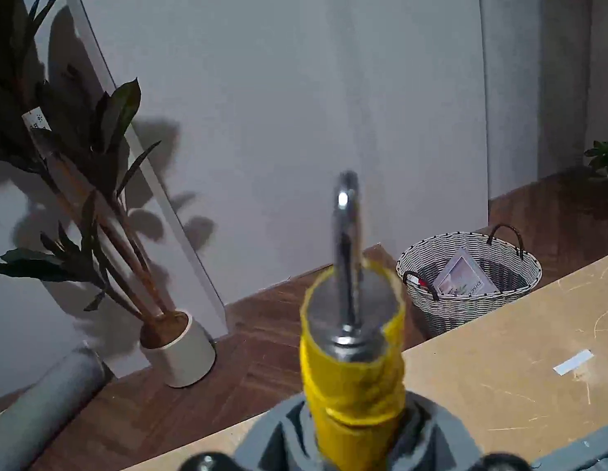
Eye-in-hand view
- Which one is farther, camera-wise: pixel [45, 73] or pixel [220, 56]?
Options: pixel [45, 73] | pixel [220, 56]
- pixel [220, 56]
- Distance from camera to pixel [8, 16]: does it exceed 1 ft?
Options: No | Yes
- Yes
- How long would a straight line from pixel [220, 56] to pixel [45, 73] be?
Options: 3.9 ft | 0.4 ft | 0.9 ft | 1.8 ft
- 1.8 ft
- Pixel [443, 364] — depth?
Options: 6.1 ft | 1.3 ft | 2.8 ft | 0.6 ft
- 1.3 ft
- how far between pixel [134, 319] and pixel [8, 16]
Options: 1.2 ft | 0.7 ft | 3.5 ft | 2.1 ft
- 3.5 ft
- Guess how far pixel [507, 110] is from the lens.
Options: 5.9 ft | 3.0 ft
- 5.9 ft
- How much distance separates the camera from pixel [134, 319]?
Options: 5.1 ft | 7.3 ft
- 5.1 ft
